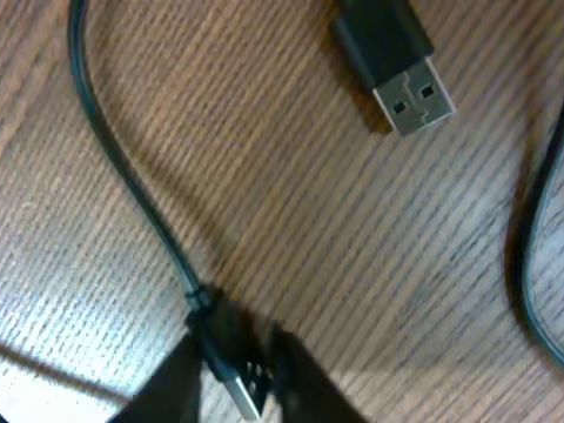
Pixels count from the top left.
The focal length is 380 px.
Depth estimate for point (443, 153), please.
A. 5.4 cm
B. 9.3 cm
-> B. 9.3 cm
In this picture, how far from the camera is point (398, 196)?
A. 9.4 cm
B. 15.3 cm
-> A. 9.4 cm
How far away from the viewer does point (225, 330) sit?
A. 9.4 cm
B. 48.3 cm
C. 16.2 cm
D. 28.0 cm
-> A. 9.4 cm
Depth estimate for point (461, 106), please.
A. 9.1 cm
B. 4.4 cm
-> A. 9.1 cm
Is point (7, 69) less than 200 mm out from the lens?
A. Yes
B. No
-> A. Yes
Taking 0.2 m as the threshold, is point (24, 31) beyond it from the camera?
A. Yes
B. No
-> B. No
